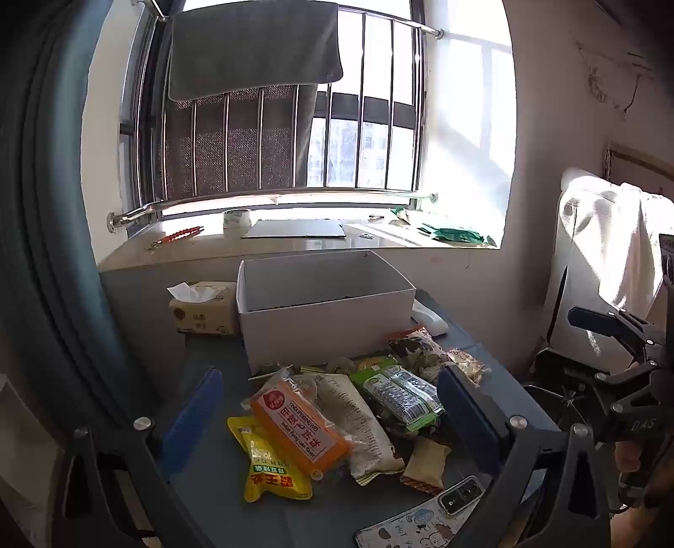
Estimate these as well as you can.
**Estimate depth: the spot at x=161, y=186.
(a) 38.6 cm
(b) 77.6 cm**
b

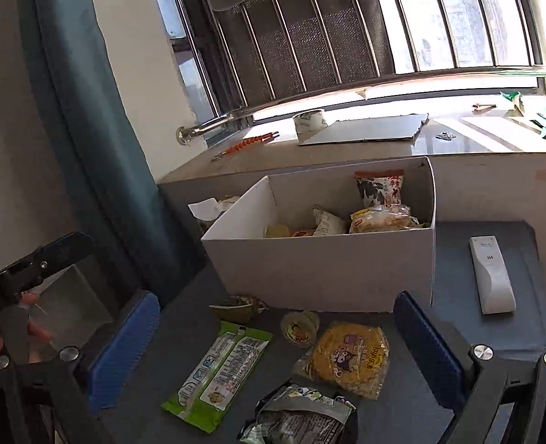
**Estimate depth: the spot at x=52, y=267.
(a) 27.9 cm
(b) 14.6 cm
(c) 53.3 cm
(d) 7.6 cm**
b

